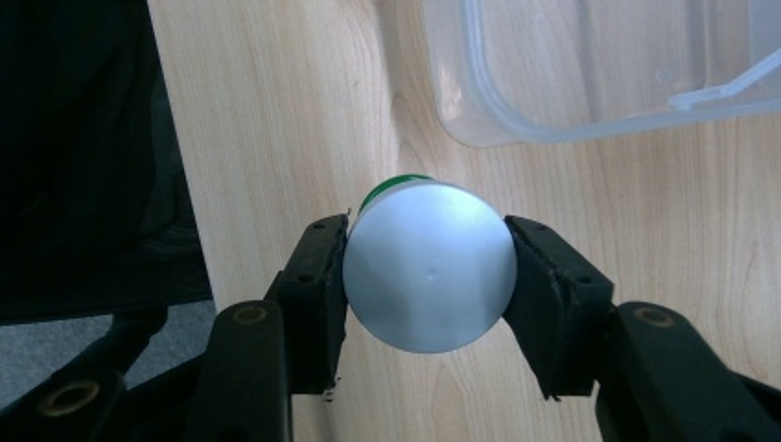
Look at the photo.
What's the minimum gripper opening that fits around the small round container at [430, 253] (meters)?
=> I'd put it at 0.039 meters.
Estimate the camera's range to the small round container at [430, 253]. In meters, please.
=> About 0.088 meters from the camera.
